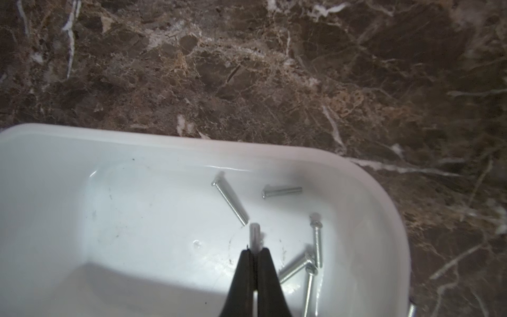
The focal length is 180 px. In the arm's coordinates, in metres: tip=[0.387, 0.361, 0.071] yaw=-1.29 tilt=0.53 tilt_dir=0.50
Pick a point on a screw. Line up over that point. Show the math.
Screw: pixel (217, 183)
Where the gripper would land: (252, 260)
Error right in the image: about -0.037 m
Error up in the image: about 0.035 m
Image right, in the arm's axes = (cos(yaw), sin(yaw)) = (cos(-1.29), sin(-1.29)) = (0.277, -0.961)
Image up, in the arm's axes = (-sin(yaw), cos(yaw)) = (0.961, 0.277)
Move = error right * image right + error up * image up = -0.037 * (0.277, -0.961) + 0.035 * (0.961, 0.277) = (0.023, 0.045) m
New position = tip + move = (0.387, 0.361) + (0.023, 0.045) = (0.410, 0.406) m
Length of the move = sqrt(0.023^2 + 0.045^2) = 0.051 m
Lined up before the move (within 0.02 m)? 0.051 >= 0.02, so no
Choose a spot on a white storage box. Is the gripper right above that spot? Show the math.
White storage box: pixel (124, 239)
Where the gripper would land: (252, 260)
Error right in the image: about -0.126 m
Error up in the image: about -0.016 m, after correcting for the viewing angle (in raw pixels, the point is above the landing spot)
Image right, in the arm's axes = (cos(yaw), sin(yaw)) = (cos(-1.29), sin(-1.29)) = (0.277, -0.961)
Image up, in the arm's axes = (-sin(yaw), cos(yaw)) = (0.961, 0.277)
Move = error right * image right + error up * image up = -0.126 * (0.277, -0.961) + (-0.016) * (0.961, 0.277) = (-0.050, 0.117) m
New position = tip + move = (0.387, 0.361) + (-0.050, 0.117) = (0.337, 0.478) m
Length of the move = sqrt((-0.050)^2 + 0.117^2) = 0.127 m
Lined up (within 0.02 m)? 0.127 >= 0.02, so no
